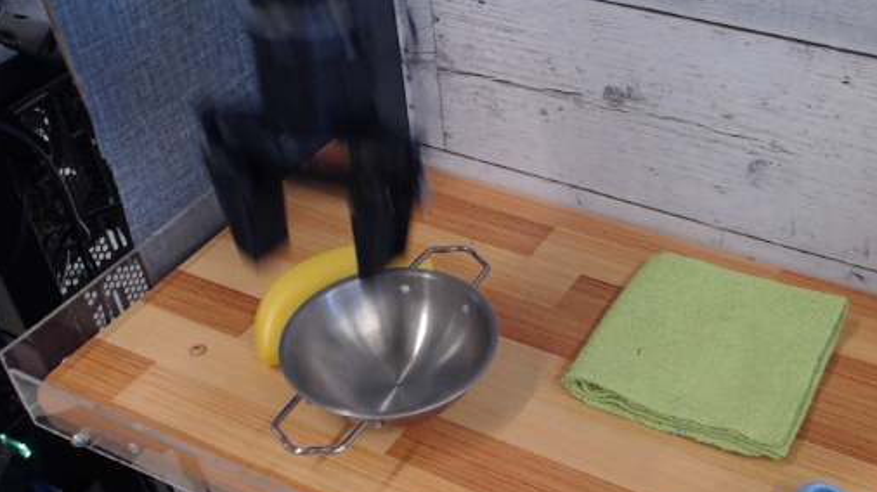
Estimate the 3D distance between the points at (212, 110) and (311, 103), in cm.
5.4
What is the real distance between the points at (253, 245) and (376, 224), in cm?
6.7
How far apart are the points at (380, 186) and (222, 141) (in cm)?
7.7
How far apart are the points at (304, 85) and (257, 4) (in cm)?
3.3
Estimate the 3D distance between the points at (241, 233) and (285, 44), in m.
0.089
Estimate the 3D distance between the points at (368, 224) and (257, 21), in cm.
8.5
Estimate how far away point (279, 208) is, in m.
0.469
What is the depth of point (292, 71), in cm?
40.1
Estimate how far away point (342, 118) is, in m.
0.424
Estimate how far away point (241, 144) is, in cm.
43.8
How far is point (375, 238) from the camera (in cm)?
42.8
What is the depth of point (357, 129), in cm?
41.9
